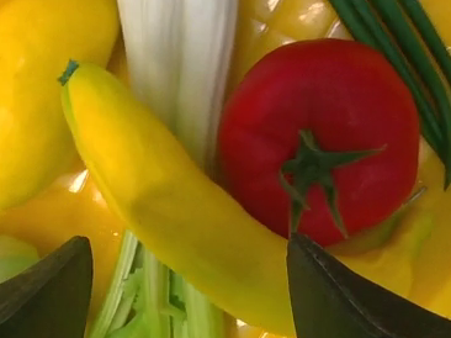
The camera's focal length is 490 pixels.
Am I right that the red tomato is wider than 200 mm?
No
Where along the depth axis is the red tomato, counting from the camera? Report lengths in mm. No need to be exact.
171 mm
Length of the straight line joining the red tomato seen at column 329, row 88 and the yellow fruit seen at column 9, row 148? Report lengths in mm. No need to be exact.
139 mm
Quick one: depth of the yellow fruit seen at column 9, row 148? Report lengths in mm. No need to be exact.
213 mm
